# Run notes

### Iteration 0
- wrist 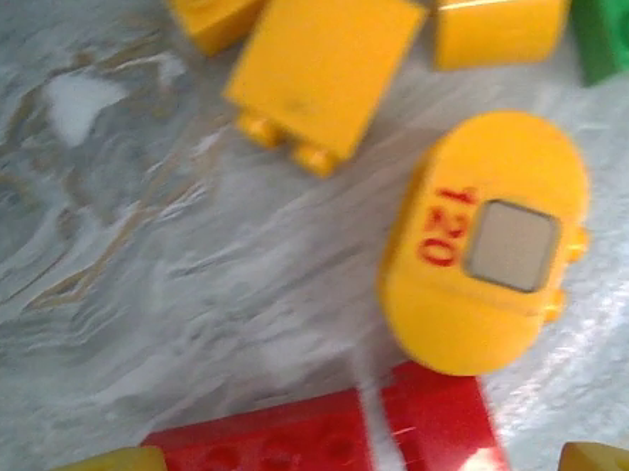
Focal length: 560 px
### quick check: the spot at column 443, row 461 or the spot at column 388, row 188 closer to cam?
That's the spot at column 443, row 461.

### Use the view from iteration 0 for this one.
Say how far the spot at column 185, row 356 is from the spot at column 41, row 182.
About 6.4 centimetres.


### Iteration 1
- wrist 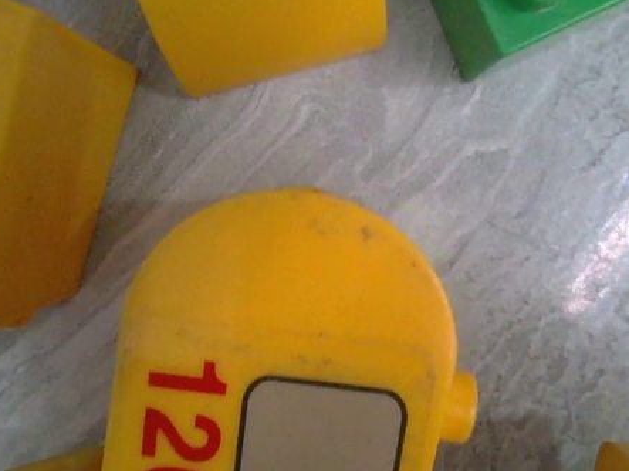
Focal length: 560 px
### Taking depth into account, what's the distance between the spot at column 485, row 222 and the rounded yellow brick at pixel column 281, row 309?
They're about 4.5 centimetres apart.

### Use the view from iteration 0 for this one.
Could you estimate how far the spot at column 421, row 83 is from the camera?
I'd estimate 15.8 centimetres.

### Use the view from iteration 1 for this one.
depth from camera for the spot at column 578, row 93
Roughly 8.9 centimetres.

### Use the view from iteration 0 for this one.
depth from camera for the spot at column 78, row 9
The spot at column 78, row 9 sits about 16.1 centimetres away.

